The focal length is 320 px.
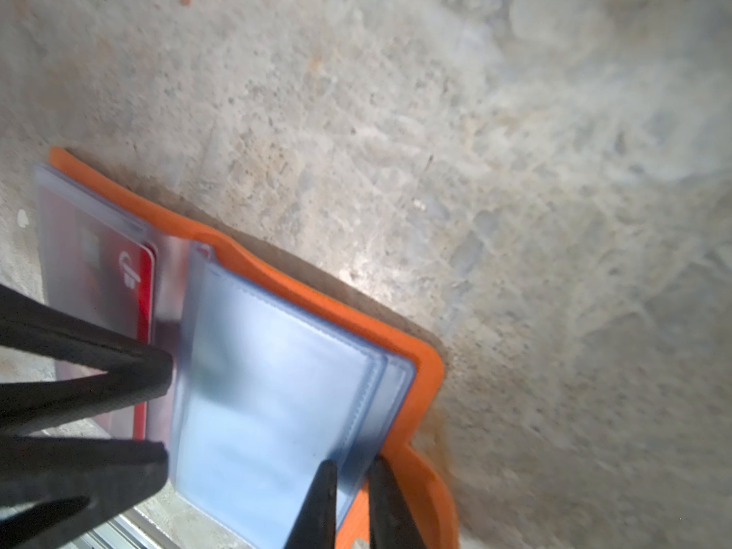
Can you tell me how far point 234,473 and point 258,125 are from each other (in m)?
0.103

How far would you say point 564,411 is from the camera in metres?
0.073

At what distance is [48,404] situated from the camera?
8.5 cm

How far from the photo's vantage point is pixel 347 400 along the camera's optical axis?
8.4cm

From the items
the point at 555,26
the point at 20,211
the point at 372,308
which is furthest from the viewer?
the point at 20,211

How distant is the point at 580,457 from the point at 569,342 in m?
0.027

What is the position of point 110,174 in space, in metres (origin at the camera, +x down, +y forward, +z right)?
(-0.031, 0.103, -0.085)

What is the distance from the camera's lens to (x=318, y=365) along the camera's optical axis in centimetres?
8.4

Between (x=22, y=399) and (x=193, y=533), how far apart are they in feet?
0.335

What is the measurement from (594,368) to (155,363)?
4.55 inches

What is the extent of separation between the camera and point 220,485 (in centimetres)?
10.7

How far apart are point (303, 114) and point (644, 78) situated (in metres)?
0.064

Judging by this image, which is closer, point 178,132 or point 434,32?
point 434,32

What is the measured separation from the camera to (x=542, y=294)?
0.069 m

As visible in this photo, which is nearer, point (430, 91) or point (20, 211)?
point (430, 91)

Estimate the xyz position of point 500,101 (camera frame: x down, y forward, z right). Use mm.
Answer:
(-30, 64, 25)

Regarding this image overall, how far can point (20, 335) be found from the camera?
0.242 ft

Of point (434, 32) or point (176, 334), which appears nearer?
point (434, 32)

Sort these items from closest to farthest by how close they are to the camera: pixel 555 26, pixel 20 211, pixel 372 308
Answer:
pixel 555 26 < pixel 372 308 < pixel 20 211

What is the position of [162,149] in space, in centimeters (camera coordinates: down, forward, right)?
(-3.4, 9.3, -6.1)

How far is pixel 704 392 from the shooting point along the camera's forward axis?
2.50 inches

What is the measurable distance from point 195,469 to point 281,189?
0.324 ft

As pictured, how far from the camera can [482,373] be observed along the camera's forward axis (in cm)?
7.7
